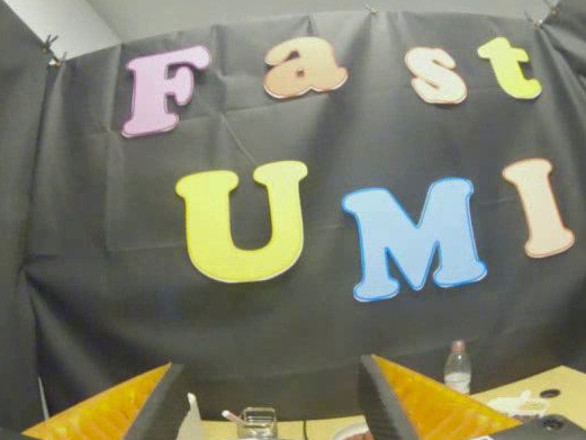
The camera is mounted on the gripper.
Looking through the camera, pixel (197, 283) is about 89.2 centimetres away.
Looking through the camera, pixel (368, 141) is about 99.0 centimetres away.
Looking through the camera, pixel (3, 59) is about 82.5 centimetres away.
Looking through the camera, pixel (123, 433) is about 8.1 centimetres away.
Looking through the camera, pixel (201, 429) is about 68.8 centimetres away.
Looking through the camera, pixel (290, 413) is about 84.8 centimetres away.
